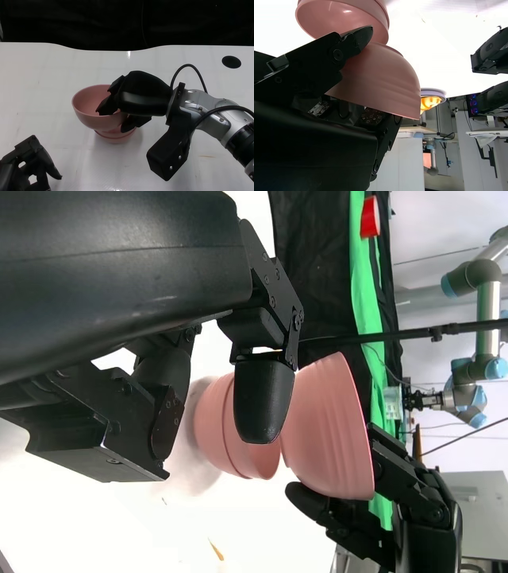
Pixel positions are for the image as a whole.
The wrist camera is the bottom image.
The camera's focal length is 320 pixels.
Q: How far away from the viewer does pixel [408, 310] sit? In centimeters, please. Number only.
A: 216.5
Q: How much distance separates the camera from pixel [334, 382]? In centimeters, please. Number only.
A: 22.0
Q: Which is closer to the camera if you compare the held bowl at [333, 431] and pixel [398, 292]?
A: held bowl at [333, 431]
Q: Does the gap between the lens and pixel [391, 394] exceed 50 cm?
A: yep
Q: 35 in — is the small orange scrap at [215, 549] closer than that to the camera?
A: yep
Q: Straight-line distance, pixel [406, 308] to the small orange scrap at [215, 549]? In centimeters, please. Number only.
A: 220.5
